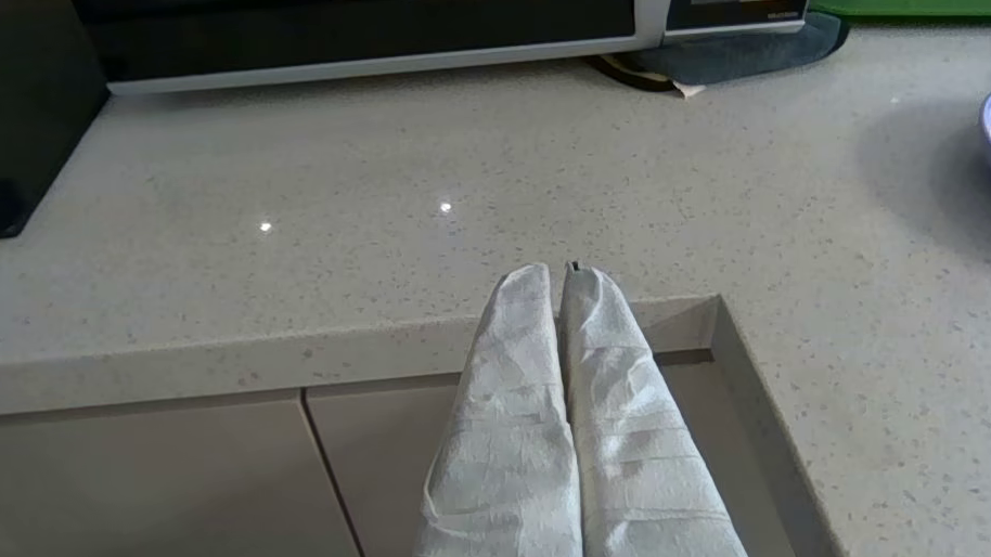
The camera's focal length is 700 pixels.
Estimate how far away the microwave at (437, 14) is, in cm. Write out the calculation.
Actual size: about 47.0 cm
Opposite edges: (77, 14), (803, 14)
Apparent size = 803 - 77 = 726 px
Depth = focal length * actual size / apparent size = 700 * 47.0 / 726 = 45.3 cm
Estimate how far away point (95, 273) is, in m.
0.385
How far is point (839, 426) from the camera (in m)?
0.279
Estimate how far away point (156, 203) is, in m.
0.429
